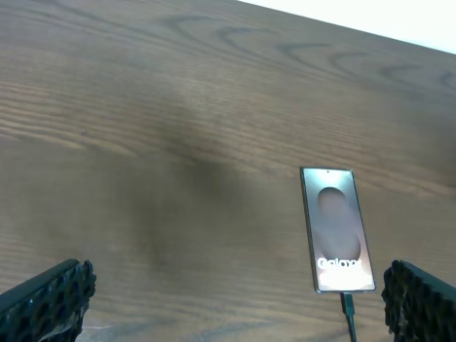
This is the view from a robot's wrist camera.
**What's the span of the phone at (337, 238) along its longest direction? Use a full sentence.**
The maximum extent of the phone at (337, 238) is roughly 15.9 cm.

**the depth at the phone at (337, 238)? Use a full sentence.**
Measured from the camera, the phone at (337, 238) is 40.0 cm away.

